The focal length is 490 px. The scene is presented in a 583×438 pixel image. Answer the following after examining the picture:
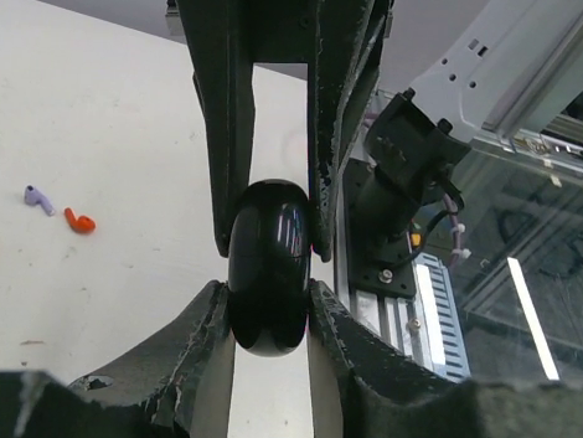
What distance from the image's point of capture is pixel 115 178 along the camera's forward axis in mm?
469

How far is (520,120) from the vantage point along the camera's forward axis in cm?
79.3

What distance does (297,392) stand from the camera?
377 millimetres

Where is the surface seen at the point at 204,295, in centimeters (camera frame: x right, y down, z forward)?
(-2.3, 2.0, 12.6)

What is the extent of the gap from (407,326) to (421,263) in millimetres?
92

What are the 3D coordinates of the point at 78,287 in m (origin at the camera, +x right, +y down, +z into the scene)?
(-0.169, 0.054, 0.377)

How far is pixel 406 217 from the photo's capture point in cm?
50.6

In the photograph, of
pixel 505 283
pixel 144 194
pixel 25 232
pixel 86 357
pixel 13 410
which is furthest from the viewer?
pixel 505 283

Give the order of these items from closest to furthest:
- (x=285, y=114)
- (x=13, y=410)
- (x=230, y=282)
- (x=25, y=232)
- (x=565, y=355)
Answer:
1. (x=13, y=410)
2. (x=230, y=282)
3. (x=25, y=232)
4. (x=565, y=355)
5. (x=285, y=114)

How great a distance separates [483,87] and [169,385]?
40.7cm

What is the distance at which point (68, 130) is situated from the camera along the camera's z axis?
1.617 ft

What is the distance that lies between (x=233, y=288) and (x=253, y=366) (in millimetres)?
277

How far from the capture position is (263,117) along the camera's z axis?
62.1cm

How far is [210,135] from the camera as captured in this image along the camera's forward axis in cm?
12.6

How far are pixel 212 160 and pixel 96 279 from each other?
0.986 ft

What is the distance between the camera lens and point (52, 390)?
0.036 metres

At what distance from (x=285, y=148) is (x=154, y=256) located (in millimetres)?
237

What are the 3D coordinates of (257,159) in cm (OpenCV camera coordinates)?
(-4.0, -6.8, 56.0)

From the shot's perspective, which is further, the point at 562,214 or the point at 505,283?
the point at 562,214

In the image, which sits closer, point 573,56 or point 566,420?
point 566,420

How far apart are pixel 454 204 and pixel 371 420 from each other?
453mm

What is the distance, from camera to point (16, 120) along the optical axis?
479 mm

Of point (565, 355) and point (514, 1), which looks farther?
point (565, 355)
